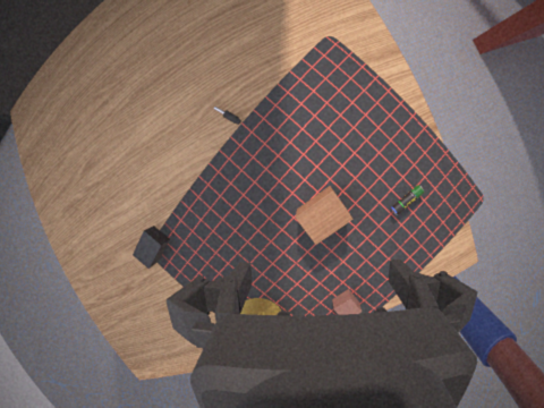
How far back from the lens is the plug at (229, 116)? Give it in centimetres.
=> 34.0 cm
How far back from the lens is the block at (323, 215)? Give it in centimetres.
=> 31.1 cm
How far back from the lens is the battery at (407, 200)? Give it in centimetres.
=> 32.5 cm
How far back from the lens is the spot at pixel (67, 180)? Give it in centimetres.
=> 41.3 cm
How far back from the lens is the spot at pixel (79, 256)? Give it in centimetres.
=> 44.1 cm
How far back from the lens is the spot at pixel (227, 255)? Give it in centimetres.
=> 39.0 cm
